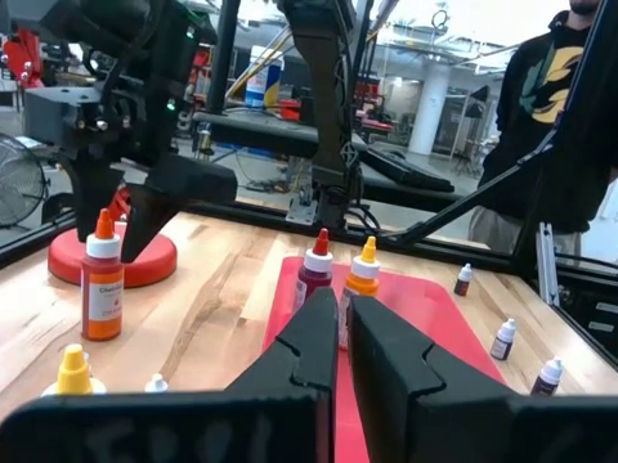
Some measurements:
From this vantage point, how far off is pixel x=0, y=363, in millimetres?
About 328 millimetres
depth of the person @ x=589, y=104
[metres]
About 0.664 metres
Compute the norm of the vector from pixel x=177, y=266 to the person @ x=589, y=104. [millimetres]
About 680 millimetres
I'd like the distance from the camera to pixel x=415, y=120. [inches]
About 172.7 inches
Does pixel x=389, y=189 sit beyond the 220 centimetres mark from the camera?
No
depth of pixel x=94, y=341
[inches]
About 14.7 inches
